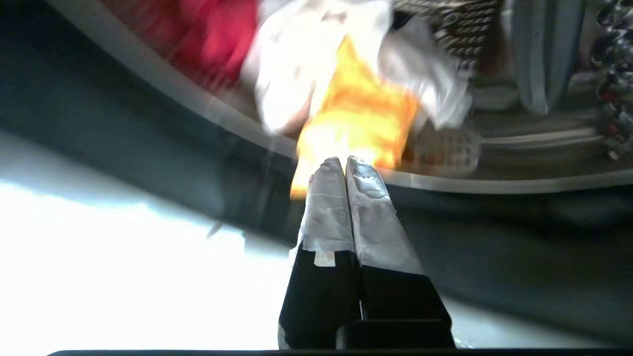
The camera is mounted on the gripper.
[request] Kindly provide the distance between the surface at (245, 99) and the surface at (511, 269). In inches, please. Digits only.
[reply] 11.1
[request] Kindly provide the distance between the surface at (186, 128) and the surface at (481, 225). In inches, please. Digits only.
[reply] 10.8
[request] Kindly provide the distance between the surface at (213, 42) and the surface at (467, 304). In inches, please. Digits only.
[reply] 12.7
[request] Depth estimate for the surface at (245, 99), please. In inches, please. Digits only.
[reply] 12.9
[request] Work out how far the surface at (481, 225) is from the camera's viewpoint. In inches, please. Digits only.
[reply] 10.5
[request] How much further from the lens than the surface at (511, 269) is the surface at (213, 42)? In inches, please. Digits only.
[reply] 2.7
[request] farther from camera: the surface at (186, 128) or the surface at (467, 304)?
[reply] surface at (186, 128)
